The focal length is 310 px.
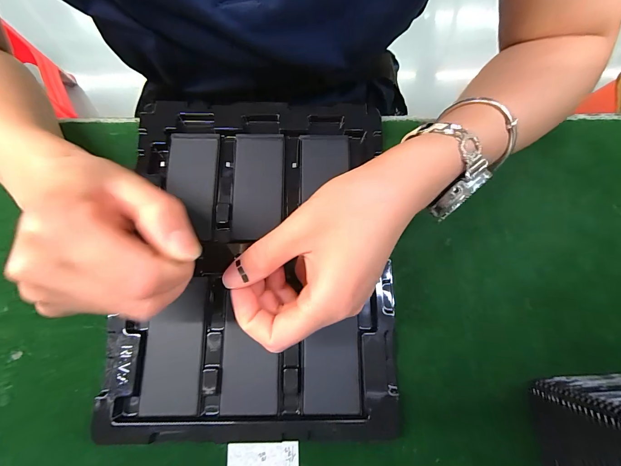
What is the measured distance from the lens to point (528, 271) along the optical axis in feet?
0.839

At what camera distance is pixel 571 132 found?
0.943ft

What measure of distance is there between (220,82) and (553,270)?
335 mm

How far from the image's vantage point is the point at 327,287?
0.159 m

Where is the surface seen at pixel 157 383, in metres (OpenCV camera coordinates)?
(-0.113, 0.111, 0.227)

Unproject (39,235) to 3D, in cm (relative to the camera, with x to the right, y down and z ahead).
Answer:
(-10.9, 0.1, 12.3)

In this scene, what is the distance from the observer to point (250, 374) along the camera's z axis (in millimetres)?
231

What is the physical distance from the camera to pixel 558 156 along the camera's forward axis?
28.3 centimetres

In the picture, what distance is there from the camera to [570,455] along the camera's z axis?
0.197 meters

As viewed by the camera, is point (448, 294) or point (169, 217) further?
point (448, 294)

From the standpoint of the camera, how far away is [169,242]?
14.2 centimetres

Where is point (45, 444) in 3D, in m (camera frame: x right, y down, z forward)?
(-0.191, 0.153, 0.221)

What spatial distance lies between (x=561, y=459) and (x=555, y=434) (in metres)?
0.015

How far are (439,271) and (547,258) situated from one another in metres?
0.096

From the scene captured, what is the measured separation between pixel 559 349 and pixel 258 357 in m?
0.234

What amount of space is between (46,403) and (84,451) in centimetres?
4.7

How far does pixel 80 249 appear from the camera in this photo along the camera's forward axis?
0.416 ft

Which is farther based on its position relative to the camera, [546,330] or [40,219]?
[546,330]

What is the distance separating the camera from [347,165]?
10.89 inches

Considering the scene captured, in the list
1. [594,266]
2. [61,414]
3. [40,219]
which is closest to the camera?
[40,219]

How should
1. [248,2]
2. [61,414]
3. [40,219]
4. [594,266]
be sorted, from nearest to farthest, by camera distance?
1. [40,219]
2. [248,2]
3. [61,414]
4. [594,266]

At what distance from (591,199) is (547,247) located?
0.064 meters

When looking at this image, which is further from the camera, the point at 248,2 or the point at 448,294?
the point at 448,294
